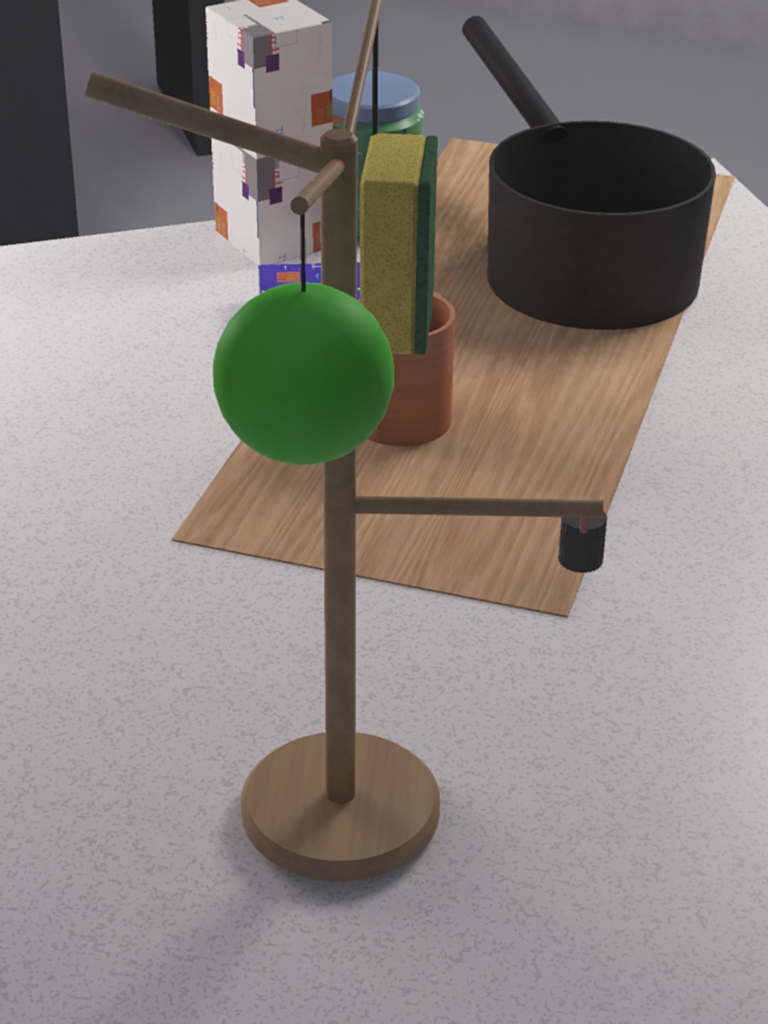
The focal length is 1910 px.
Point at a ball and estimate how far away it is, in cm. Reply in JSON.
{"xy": [303, 374], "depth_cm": 66.7}
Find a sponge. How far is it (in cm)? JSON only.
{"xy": [399, 237], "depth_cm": 93.0}
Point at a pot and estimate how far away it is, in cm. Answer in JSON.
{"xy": [584, 247], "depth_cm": 137.8}
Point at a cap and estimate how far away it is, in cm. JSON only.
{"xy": [582, 545], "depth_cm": 88.3}
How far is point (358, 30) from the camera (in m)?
3.958
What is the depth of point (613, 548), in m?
1.189
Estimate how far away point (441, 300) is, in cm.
127.7
